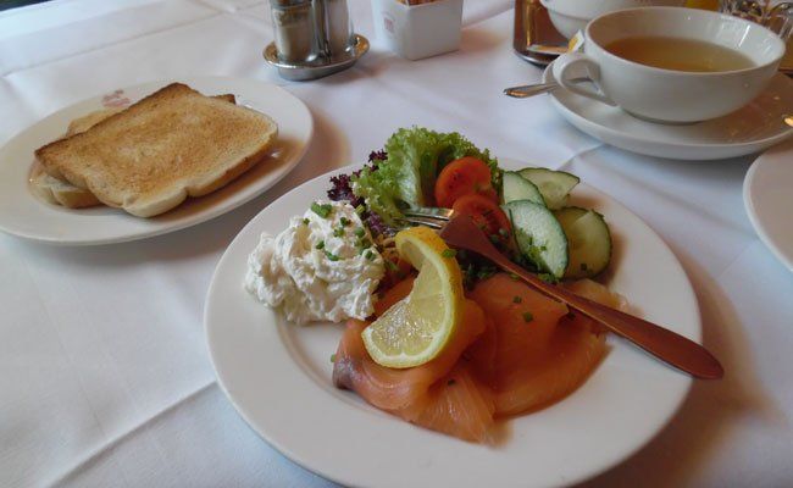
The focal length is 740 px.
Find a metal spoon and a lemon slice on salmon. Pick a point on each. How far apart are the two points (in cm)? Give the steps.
Metal spoon: pixel (536, 88), depth ≈ 51.9 cm
Lemon slice on salmon: pixel (420, 306), depth ≈ 34.1 cm
Gap in the image plane ≈ 16.3 cm
Depth gap = 51.9 - 34.1 = 17.8 cm
Distance = √(gap in the image plane² + depth gap²) = √(16.3² + 17.8²) = 24.1 cm
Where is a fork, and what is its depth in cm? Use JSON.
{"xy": [586, 306], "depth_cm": 34.3}
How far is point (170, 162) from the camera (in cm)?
48.8
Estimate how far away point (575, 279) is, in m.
0.376
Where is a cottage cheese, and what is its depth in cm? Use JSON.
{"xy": [317, 269], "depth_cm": 36.6}
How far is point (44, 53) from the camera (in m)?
0.700
